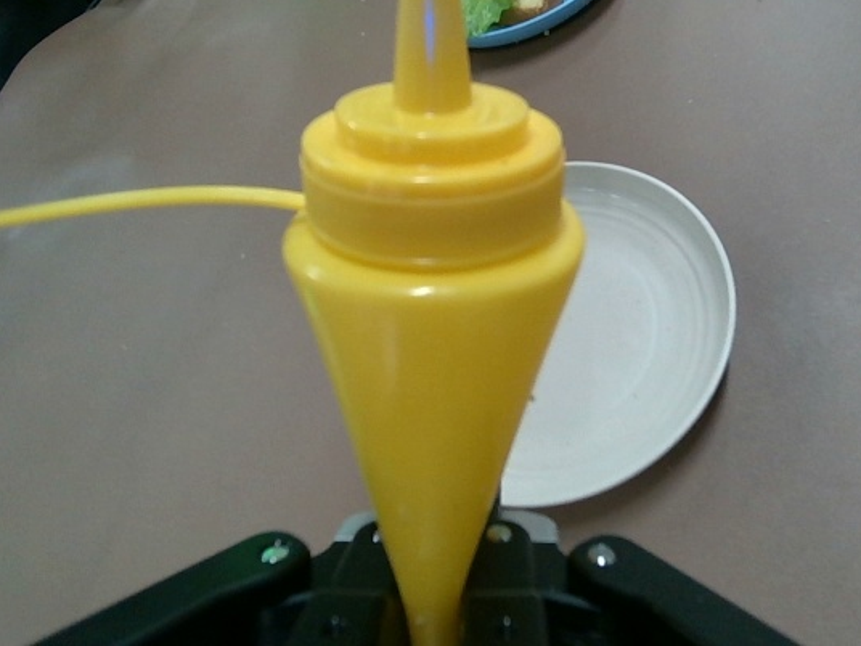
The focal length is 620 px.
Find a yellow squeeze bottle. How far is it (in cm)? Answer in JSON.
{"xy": [436, 240], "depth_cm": 7.2}
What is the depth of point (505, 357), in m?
0.077
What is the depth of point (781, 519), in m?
0.258
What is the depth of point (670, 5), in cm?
45.8
